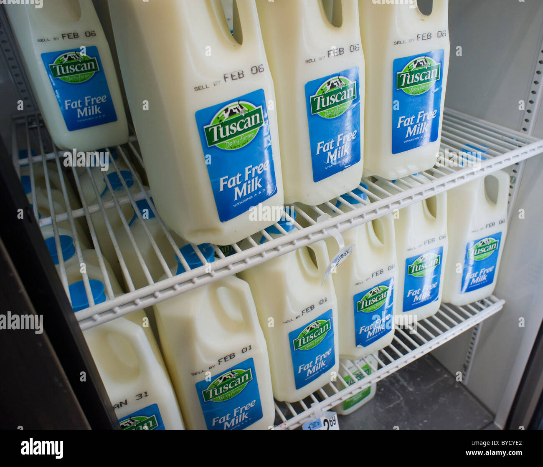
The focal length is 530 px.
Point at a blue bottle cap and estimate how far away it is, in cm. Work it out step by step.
Pixel: (82, 293)
Endpoints: (70, 298), (105, 288)
Span in the image = sqrt((105 - 70)^2 + (298 - 288)^2) = 36 px
Physical span: about 3.7 cm
Depth = focal length * physical span / span in the image = 530 * 3.7 / 36 = 54.5 cm
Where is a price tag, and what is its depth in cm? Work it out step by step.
Pixel: (323, 422)
Endpoints: (302, 427), (337, 419)
Span in the image = sqrt((337 - 302)^2 + (427 - 419)^2) = 36 px
Physical span: about 5.0 cm
Depth = focal length * physical span / span in the image = 530 * 5.0 / 36 = 73.6 cm
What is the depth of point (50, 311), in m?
0.423
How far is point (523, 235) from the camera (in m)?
0.803
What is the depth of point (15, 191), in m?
0.397
